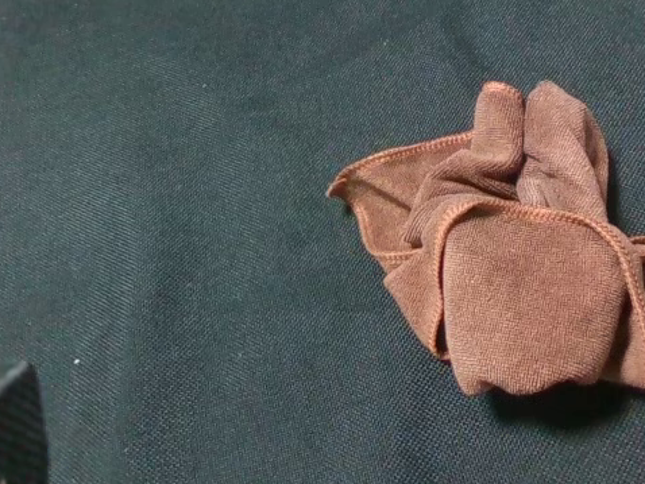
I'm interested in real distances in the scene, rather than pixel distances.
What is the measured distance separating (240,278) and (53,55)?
0.22 metres

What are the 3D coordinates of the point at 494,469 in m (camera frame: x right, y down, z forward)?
(0.072, 0.095, 0.351)

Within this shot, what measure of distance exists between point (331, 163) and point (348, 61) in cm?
7.3

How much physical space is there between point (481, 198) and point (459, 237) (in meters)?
0.02

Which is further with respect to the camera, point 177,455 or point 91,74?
point 91,74

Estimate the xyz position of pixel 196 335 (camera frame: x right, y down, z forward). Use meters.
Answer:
(-0.062, 0.046, 0.409)

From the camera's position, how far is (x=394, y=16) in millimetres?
486

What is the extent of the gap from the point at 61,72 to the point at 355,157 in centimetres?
21.1

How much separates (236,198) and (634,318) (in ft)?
0.69

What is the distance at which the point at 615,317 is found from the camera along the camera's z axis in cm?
33.1

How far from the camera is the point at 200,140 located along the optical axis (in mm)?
471

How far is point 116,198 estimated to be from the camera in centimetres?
46.2

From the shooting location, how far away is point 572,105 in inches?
14.84

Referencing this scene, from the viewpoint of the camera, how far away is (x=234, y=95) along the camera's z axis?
0.48 metres

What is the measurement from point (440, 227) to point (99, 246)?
0.20m

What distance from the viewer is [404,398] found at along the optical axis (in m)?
0.37

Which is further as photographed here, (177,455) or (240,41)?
(240,41)

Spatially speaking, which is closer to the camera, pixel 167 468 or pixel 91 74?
pixel 167 468

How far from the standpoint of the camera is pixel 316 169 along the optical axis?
1.455 ft

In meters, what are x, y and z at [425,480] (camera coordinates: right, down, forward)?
(0.044, 0.101, 0.354)

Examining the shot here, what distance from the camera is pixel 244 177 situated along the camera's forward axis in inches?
17.75
